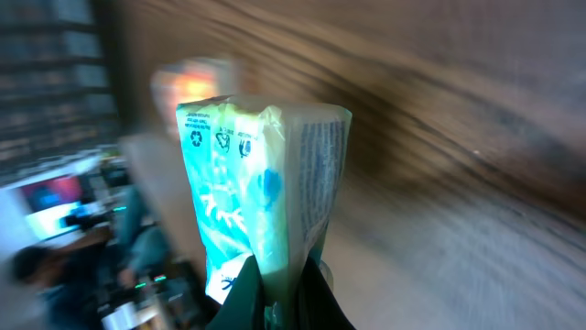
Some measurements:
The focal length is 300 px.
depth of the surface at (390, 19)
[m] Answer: Approximately 0.097 m
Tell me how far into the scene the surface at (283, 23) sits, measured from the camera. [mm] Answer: Approximately 138 mm
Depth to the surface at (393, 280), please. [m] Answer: Approximately 0.128 m
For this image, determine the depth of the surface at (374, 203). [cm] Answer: Approximately 12.5 cm
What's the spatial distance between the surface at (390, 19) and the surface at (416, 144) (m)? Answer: Approximately 0.042 m
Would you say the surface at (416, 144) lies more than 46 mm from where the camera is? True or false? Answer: True
